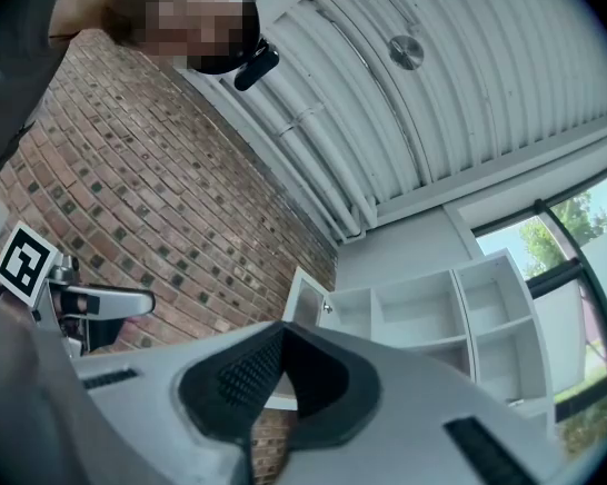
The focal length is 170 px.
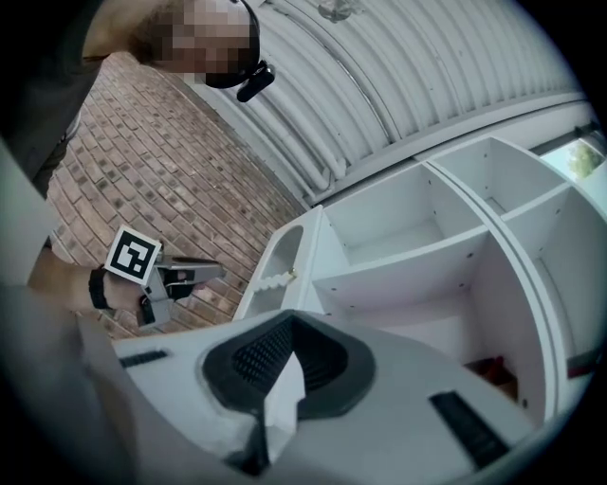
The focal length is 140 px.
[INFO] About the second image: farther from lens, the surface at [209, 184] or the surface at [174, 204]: the surface at [209, 184]
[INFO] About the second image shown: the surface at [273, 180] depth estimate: 1.062 meters
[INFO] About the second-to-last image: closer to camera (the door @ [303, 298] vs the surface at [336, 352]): the surface at [336, 352]
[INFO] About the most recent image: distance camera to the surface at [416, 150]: 0.843 meters
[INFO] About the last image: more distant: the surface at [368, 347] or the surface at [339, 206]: the surface at [339, 206]
